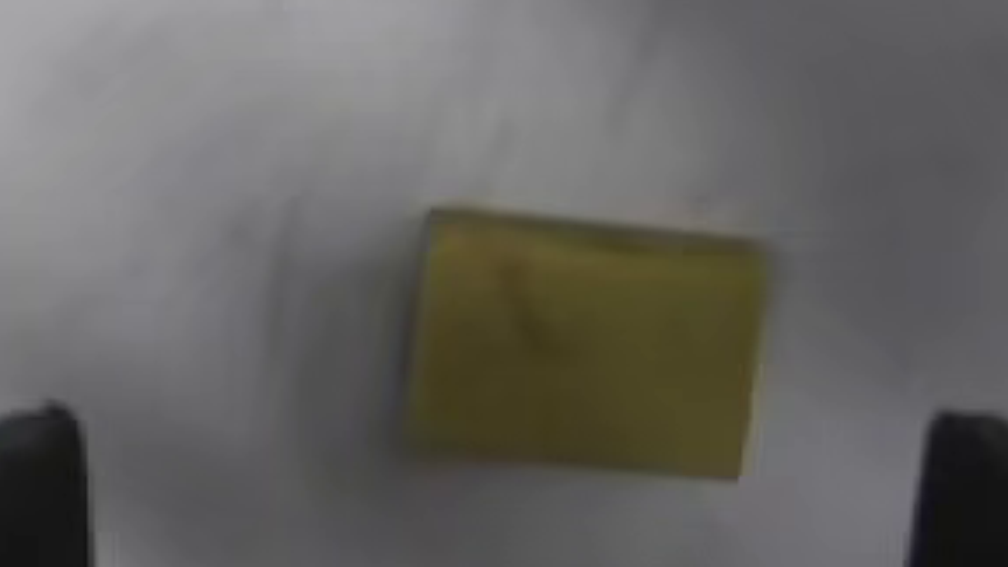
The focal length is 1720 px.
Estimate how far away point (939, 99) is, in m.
0.171
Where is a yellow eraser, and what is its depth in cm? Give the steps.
Pixel: (572, 341)
Endpoints: (414, 327), (755, 364)
Span in pixels = √((755 - 414)² + (364 - 327)²) = 343 px
Real span ≈ 3.2 cm
Depth = focal length × real span / span in pixels = 1720 × 3.2 / 343 = 16.0 cm
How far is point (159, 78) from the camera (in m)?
0.167
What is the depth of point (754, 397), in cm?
17.4
